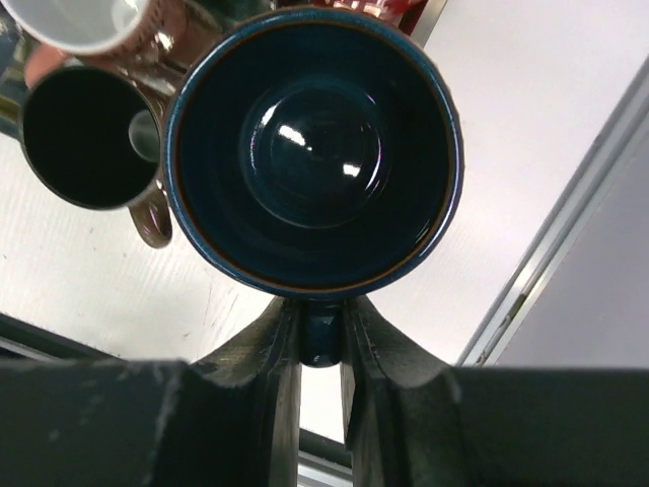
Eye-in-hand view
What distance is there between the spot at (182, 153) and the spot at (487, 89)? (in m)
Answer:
Approximately 0.245 metres.
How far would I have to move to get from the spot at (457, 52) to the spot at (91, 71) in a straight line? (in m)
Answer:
Approximately 0.222 metres.
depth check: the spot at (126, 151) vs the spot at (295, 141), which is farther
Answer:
The spot at (126, 151).
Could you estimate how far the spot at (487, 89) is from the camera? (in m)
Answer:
Approximately 0.275 metres.
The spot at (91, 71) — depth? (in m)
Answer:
Approximately 0.177 metres.
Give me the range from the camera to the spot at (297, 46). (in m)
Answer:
Approximately 0.105 metres.
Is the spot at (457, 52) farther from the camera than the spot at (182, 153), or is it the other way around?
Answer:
The spot at (457, 52).
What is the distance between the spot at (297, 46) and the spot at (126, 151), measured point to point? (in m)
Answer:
Approximately 0.191 metres.
